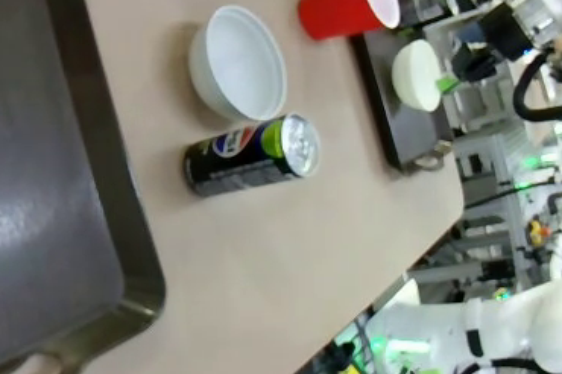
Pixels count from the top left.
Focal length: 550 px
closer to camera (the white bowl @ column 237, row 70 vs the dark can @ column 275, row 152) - The dark can.
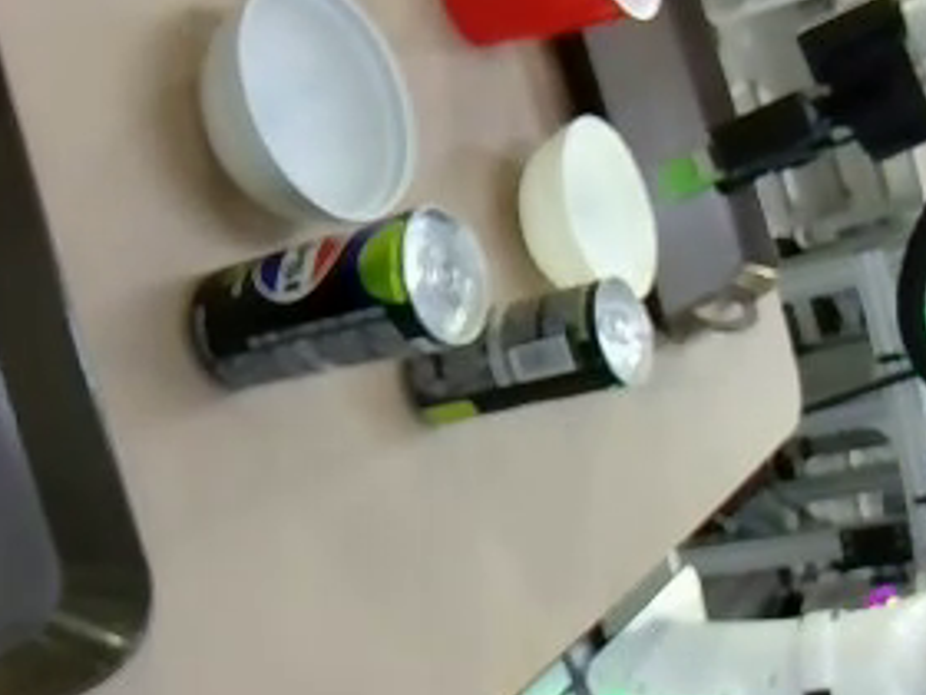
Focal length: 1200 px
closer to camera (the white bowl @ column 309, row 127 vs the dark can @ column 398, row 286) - The dark can.
